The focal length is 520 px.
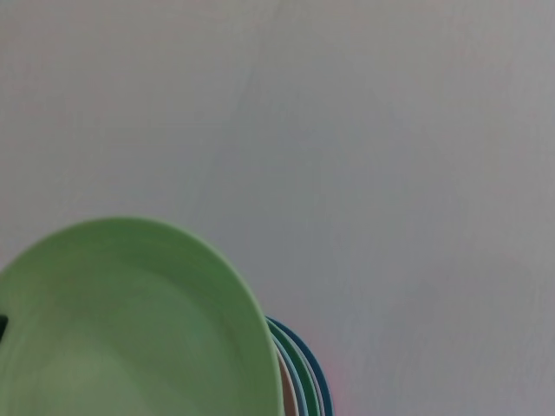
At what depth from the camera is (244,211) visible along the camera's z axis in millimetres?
581

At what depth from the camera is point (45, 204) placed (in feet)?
2.05

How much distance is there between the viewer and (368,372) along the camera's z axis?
509 mm

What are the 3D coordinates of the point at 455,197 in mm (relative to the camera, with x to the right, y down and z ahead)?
(171, -12, 523)

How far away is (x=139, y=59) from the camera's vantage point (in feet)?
2.15

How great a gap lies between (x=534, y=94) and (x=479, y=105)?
5.1 cm

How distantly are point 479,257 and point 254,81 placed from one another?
317 millimetres

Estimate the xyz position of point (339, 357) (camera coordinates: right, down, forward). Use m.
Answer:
(0.055, 0.146, 0.518)

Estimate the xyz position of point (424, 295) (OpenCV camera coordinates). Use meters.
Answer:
(0.137, 0.084, 0.512)

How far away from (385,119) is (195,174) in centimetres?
22.2

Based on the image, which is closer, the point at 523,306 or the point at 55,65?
the point at 523,306

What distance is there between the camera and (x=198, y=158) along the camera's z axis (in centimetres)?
61.1

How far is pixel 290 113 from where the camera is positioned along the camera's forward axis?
0.60 m

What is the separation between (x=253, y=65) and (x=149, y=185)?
0.19m

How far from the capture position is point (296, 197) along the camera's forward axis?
570mm

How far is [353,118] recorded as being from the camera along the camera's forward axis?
22.59 inches

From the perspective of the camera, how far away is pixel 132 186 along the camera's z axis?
2.016 ft

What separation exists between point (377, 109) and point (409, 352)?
0.25 meters

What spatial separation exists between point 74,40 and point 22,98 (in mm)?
98
